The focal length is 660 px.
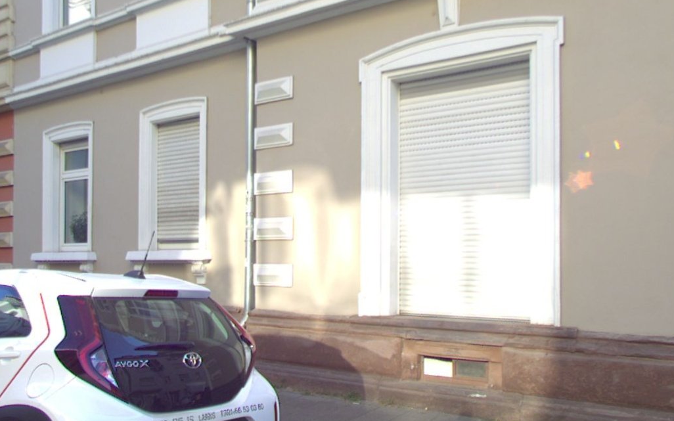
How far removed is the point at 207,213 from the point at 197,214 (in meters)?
0.36

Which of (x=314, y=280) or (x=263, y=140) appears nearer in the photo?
(x=314, y=280)

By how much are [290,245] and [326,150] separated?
1.13 metres

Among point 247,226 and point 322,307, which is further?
point 247,226

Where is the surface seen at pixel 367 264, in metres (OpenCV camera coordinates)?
(0.31, 0.55, 6.95)

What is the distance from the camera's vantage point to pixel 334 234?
7.18m

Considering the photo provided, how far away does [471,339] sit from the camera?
20.4 feet

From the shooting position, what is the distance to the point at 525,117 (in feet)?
21.4

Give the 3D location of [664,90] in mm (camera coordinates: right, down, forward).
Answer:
(2568, -912, 5667)

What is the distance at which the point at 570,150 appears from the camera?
6.02 metres

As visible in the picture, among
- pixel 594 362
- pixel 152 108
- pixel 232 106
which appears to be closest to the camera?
pixel 594 362

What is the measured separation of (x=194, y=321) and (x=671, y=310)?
387 cm

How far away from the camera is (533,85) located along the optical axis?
647 cm

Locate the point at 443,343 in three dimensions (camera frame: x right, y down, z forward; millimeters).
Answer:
(1001, 1238, 6400)

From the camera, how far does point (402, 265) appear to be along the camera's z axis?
23.2ft

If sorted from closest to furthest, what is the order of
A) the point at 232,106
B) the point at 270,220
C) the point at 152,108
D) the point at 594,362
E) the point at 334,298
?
1. the point at 594,362
2. the point at 334,298
3. the point at 270,220
4. the point at 232,106
5. the point at 152,108

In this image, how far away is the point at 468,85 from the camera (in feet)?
22.6

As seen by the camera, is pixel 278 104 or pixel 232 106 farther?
pixel 232 106

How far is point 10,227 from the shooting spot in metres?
10.9

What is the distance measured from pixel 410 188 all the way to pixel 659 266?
240cm

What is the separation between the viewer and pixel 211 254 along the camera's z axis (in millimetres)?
8365

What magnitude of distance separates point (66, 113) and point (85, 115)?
20.4 inches

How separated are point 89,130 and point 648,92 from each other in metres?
7.57
